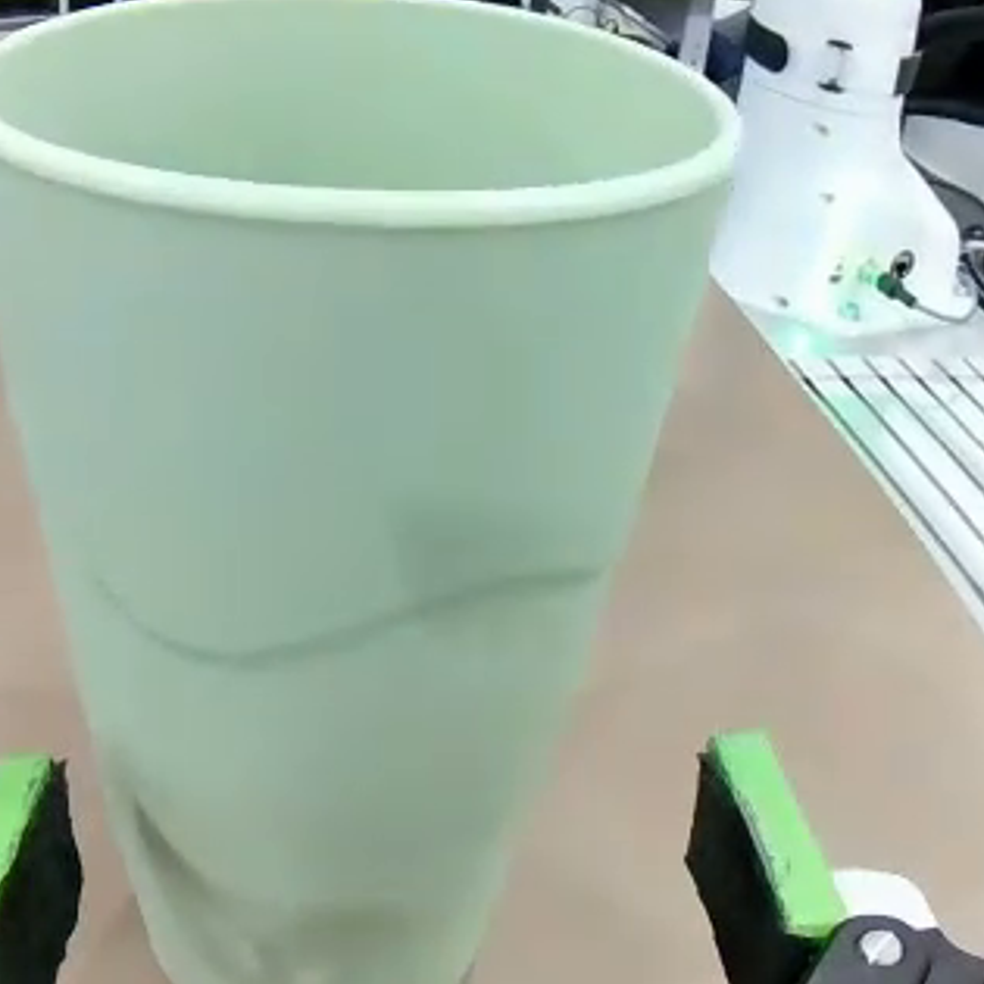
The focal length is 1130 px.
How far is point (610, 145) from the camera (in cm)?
14.4
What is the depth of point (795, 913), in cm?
9.9
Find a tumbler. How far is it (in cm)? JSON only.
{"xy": [338, 504], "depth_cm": 10.3}
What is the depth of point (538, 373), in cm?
9.9
